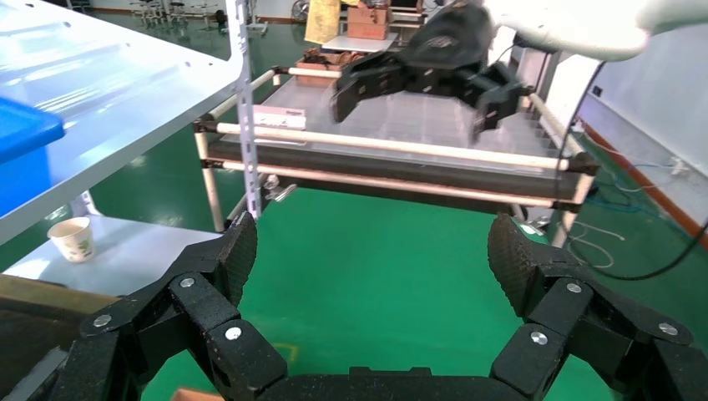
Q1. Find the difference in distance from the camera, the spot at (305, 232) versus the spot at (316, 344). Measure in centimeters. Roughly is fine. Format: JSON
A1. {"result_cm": 20}

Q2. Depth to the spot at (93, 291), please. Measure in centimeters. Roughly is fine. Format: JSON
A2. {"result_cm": 72}

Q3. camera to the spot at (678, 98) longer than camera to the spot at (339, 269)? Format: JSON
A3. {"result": true}

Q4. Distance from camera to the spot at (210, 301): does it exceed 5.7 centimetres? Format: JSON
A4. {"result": true}

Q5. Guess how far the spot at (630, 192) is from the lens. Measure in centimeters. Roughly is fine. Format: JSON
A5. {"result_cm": 228}

